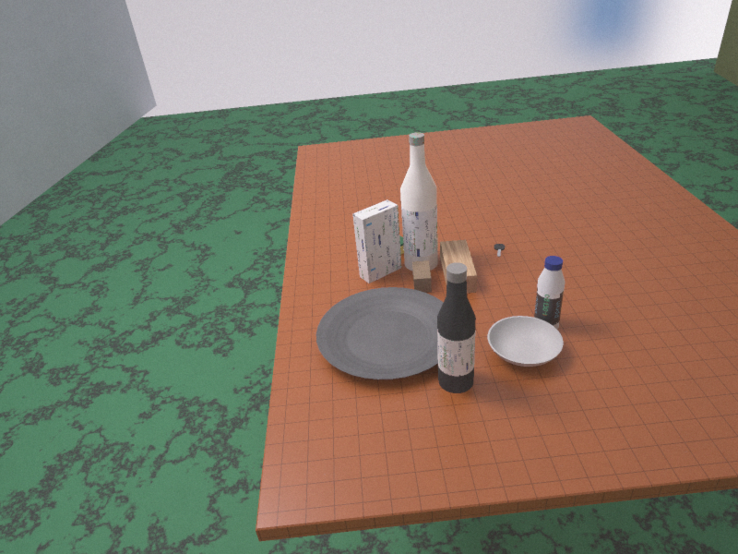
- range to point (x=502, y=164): 66 in
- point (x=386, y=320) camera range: 43 in
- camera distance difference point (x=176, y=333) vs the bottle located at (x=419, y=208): 52 in
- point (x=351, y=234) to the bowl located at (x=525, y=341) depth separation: 15 in
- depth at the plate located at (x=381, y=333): 42 in
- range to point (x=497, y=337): 40 in
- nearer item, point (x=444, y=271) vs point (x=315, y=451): point (x=315, y=451)
